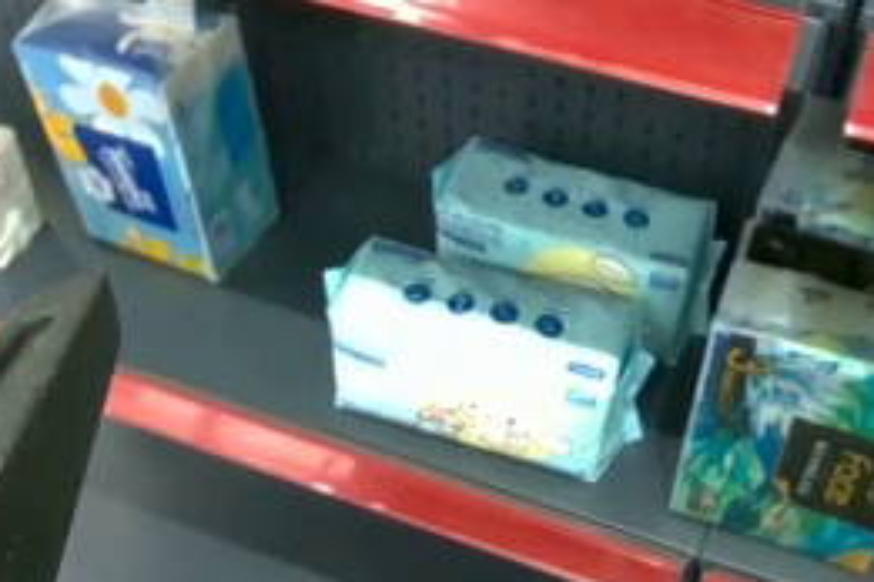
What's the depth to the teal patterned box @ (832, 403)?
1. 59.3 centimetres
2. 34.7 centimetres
1
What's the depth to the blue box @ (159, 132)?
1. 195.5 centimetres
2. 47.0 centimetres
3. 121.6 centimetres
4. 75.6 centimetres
4
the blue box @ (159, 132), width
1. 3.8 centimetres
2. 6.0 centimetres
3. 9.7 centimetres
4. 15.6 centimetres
4
